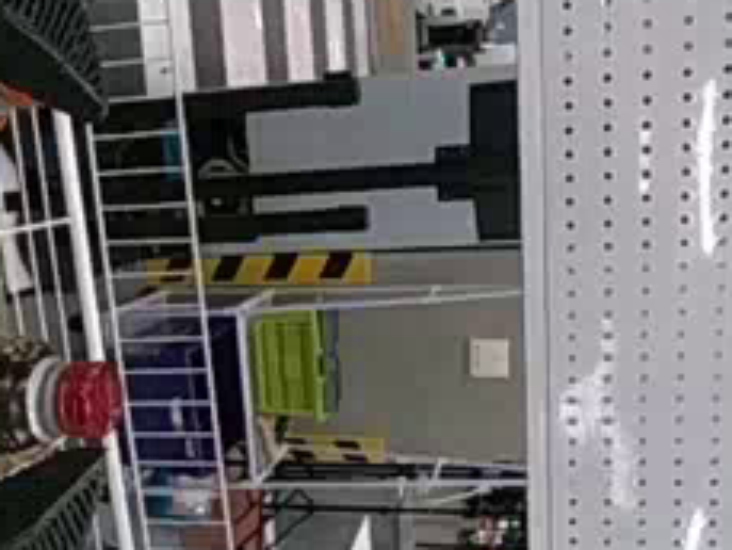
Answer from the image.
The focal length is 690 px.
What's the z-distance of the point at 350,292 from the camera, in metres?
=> 2.27
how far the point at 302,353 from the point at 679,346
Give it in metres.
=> 1.58
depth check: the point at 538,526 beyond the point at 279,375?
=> No
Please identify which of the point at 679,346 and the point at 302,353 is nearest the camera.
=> point at 679,346
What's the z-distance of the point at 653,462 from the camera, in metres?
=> 0.50
